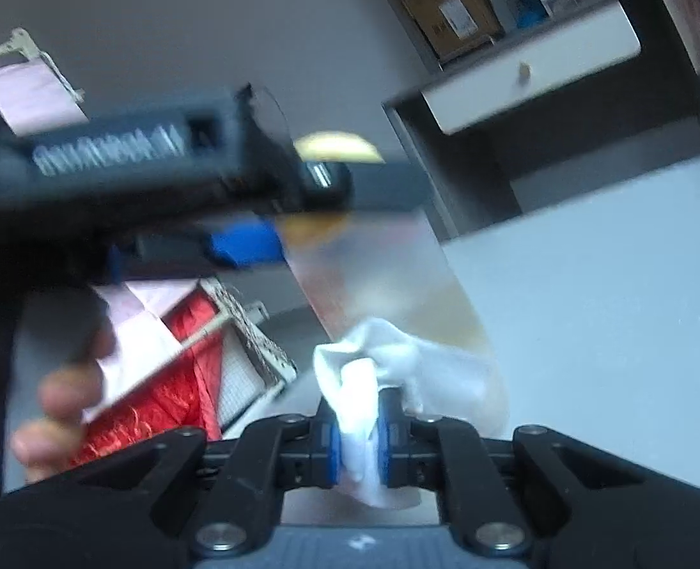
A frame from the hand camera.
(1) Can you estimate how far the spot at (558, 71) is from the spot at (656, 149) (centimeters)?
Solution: 85.5 cm
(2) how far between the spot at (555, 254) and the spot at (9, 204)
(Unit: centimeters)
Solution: 43.9 cm
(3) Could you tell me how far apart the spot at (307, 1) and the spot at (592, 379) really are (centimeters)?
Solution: 266.5 cm
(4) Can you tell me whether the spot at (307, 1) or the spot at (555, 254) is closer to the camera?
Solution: the spot at (555, 254)
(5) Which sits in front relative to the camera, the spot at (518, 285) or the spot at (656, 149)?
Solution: the spot at (518, 285)
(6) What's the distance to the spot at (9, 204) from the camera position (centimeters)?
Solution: 9.8 cm
